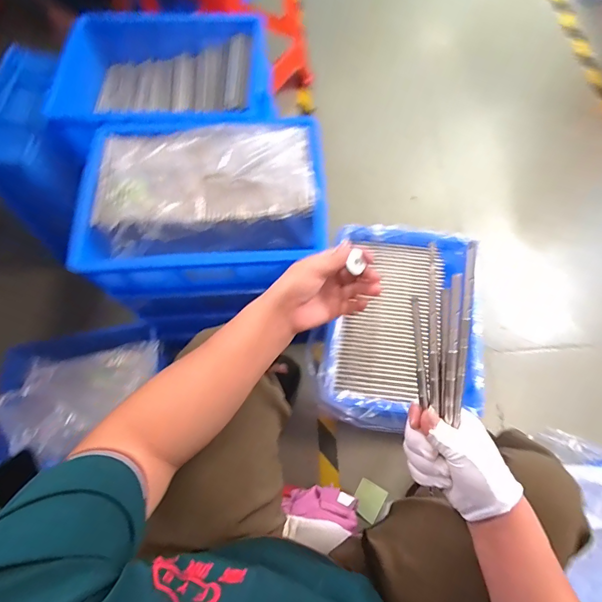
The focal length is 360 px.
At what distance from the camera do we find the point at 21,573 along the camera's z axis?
0.642 ft

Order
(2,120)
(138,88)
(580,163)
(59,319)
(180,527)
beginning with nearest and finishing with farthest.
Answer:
(180,527), (2,120), (138,88), (59,319), (580,163)

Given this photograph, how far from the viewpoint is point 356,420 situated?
2.218 ft

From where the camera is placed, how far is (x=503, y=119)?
4.079ft

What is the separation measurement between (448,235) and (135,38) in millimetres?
840

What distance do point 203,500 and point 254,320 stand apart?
21.2cm

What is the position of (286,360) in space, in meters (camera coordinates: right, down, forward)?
(-0.032, 0.148, 0.875)

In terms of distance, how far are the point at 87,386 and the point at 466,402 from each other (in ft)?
2.557

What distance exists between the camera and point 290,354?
2.908ft

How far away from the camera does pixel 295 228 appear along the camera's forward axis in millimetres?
645

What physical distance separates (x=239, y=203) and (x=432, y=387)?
45.4cm

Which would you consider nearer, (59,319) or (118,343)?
(118,343)

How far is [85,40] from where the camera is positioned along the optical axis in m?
0.867

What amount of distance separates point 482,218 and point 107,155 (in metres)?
1.039

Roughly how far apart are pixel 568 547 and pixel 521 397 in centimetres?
62.6

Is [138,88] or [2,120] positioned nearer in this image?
[2,120]

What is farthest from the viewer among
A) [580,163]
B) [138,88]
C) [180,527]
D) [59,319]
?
[580,163]

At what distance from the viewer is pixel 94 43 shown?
0.880m

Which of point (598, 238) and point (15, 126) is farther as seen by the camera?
point (598, 238)

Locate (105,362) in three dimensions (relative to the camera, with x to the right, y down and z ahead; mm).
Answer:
(-417, 138, 798)

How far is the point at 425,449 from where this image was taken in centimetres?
34.3

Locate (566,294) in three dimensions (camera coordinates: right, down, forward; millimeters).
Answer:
(788, -14, 1033)

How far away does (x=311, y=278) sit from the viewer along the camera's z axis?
41.5 centimetres
